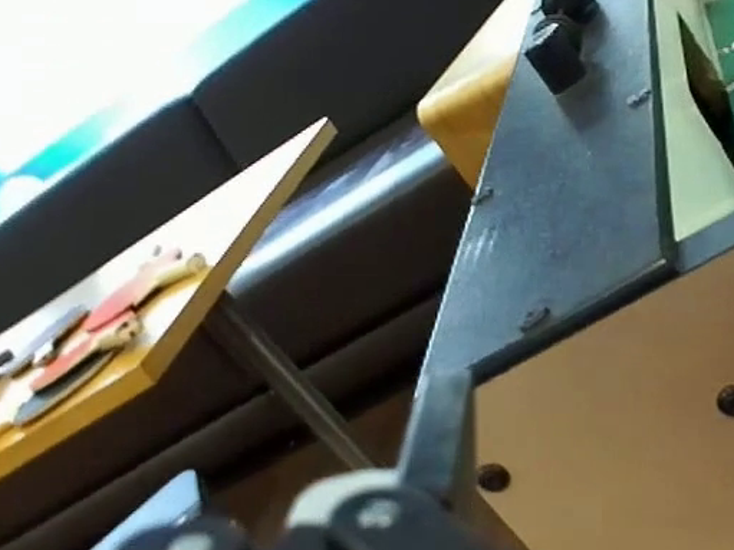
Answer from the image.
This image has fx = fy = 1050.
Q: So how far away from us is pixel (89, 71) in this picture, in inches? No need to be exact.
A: 169 in
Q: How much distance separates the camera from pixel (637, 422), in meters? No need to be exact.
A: 0.39 m
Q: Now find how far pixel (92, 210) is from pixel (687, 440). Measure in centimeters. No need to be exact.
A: 330 cm
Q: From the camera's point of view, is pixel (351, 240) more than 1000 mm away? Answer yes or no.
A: Yes
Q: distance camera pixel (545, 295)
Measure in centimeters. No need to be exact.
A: 40 cm
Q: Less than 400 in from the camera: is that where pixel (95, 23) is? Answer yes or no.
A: Yes
